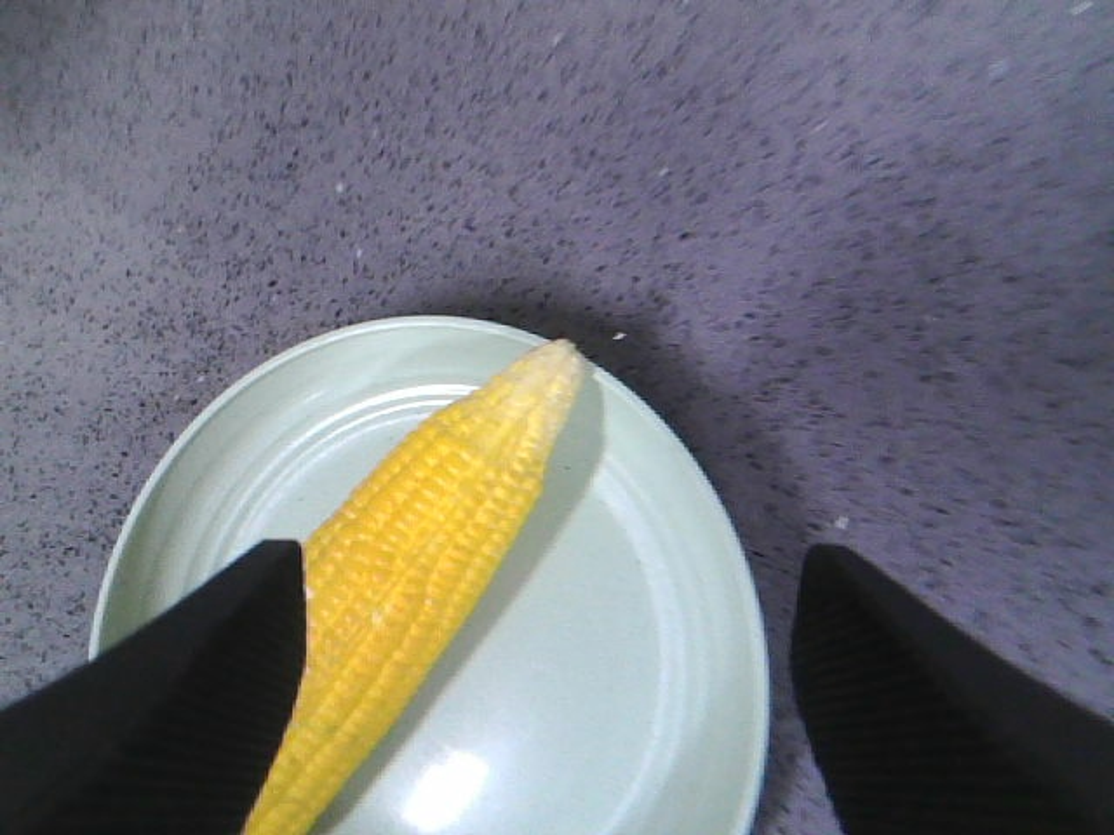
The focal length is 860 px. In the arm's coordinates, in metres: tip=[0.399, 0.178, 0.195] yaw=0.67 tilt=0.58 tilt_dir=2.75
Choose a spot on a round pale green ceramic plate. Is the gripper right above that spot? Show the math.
Round pale green ceramic plate: pixel (597, 700)
Going straight down, the gripper lands at: (677, 557)
Error right in the picture ≈ -0.023 m
Error up in the picture ≈ -0.040 m
Picture right, in the arm's axes = (cos(yaw), sin(yaw)) = (cos(0.67), sin(0.67)) = (0.784, 0.621)
Picture up, in the arm's axes = (-sin(yaw), cos(yaw)) = (-0.621, 0.784)
Move = error right · picture right + error up · picture up = -0.023 · (0.784, 0.621) + (-0.040) · (-0.621, 0.784) = (0.007, -0.046) m
Target = tip + move = (0.399, 0.178) + (0.007, -0.046) = (0.406, 0.132) m
Length of the move = √(0.007² + (-0.046)²) = 0.047 m
Lined up (within 0.02 m)? 0.047 ≥ 0.02, so no
